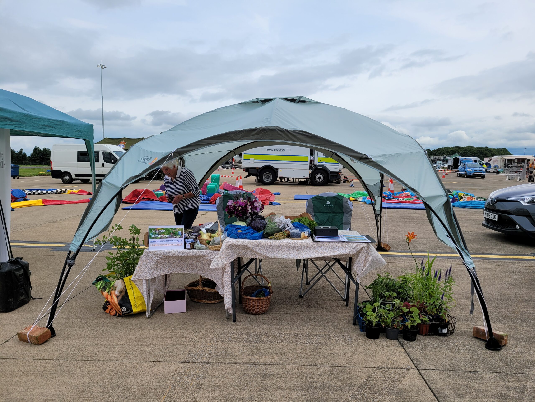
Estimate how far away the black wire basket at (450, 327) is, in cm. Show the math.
Edges: (430, 324), (455, 324)
Physical size ≈ 24.1 cm
Size in the image = 455 - 430 = 25 px
Focal length ≈ 370 px
Depth = focal length * physical size / size in the image = 370 * 24.1 / 25 = 356.7 cm
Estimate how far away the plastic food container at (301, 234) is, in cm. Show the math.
Edges: (289, 232), (310, 231)
Physical size ≈ 21.6 cm
Size in the image = sqrt((310 - 289)^2 + (232 - 231)^2) = 21 px
Depth = focal length * physical size / size in the image = 370 * 21.6 / 21 = 380.6 cm
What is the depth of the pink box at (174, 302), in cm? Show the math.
Edges: (174, 289), (174, 313)
Physical size ≈ 25.4 cm
Size in the image = 313 - 289 = 24 px
Depth = focal length * physical size / size in the image = 370 * 25.4 / 24 = 391.6 cm
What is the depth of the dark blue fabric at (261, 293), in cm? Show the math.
Edges: (250, 296), (270, 292)
Physical size ≈ 22.3 cm
Size in the image = sqrt((270 - 250)^2 + (296 - 292)^2) = 20 px
Depth = focal length * physical size / size in the image = 370 * 22.3 / 20 = 412.6 cm
